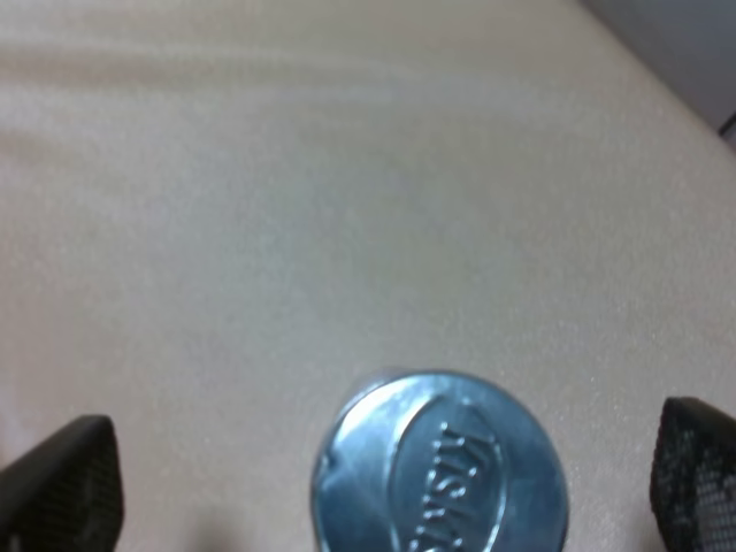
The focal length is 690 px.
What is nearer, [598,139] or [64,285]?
[64,285]

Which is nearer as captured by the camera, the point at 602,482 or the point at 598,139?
the point at 602,482

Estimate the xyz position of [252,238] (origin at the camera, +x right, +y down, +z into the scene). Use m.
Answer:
(-0.031, -0.012, 0.188)

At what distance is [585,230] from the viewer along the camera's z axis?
0.628 ft

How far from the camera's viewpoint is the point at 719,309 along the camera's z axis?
0.184 m

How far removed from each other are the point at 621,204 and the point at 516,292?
0.041 m

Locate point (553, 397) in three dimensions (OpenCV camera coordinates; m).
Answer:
(0.047, 0.029, 0.175)

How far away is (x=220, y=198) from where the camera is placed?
0.631 feet

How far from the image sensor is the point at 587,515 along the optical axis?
0.166m

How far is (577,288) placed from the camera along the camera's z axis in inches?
7.30

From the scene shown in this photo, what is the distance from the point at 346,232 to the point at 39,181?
0.085 m

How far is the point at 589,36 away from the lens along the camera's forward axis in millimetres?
217

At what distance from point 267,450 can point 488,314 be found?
6.6cm

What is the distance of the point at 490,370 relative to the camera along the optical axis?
0.178m

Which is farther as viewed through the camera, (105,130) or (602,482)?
(105,130)

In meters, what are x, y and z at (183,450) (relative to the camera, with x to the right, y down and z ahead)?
(-0.044, 0.041, 0.169)

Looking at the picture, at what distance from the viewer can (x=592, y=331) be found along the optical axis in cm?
18.1

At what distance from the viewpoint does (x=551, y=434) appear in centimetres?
17.2

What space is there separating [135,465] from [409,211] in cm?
9.6

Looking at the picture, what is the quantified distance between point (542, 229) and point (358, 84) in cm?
7.0

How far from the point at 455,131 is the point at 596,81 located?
1.87 inches
